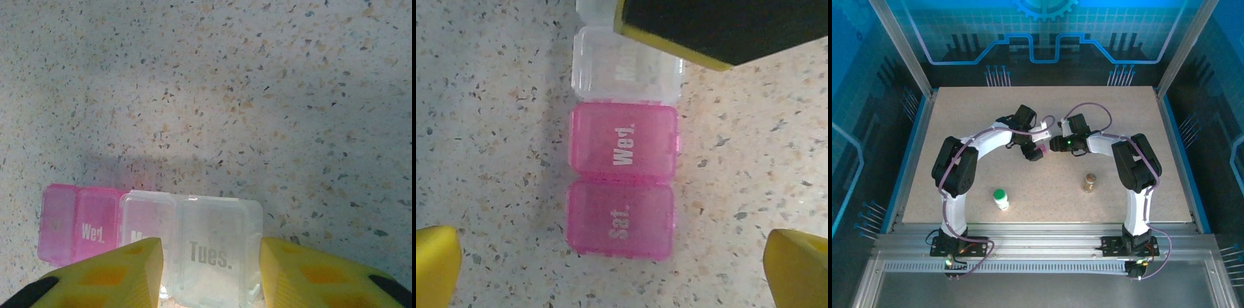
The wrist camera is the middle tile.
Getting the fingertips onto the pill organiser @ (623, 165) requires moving 0.00 m to the right, 0.00 m up and 0.04 m forward.
